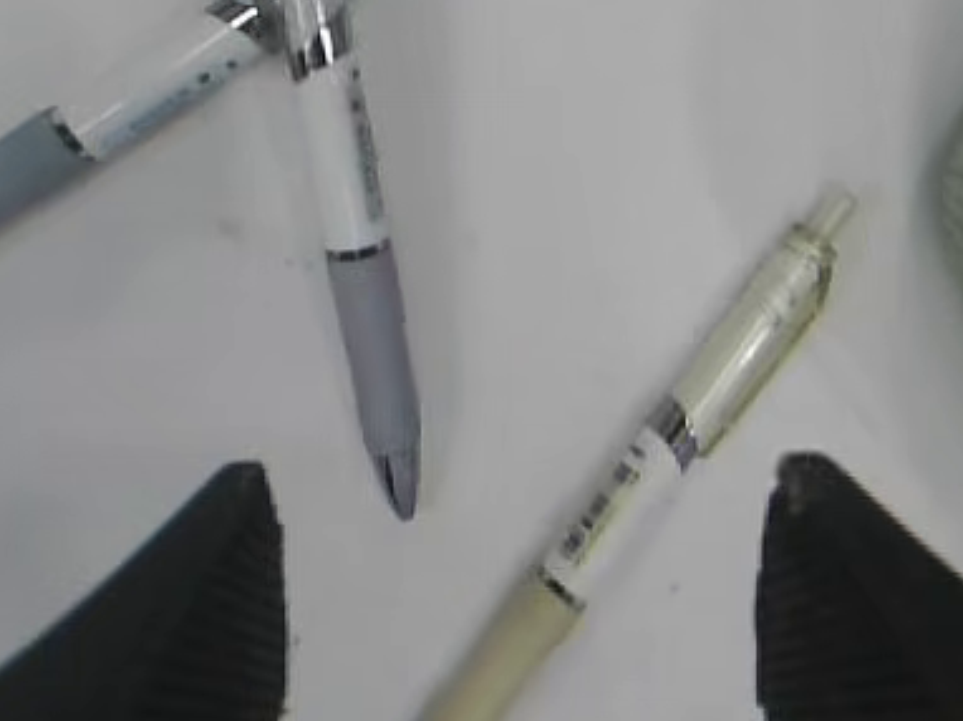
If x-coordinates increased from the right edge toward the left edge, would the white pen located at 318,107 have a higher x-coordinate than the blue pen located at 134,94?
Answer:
no
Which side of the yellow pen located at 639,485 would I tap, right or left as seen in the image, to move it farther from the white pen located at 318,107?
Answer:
left
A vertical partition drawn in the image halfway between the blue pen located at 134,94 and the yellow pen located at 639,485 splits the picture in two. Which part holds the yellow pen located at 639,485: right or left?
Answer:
right
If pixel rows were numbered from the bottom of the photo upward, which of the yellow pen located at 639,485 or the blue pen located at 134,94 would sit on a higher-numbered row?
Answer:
the blue pen
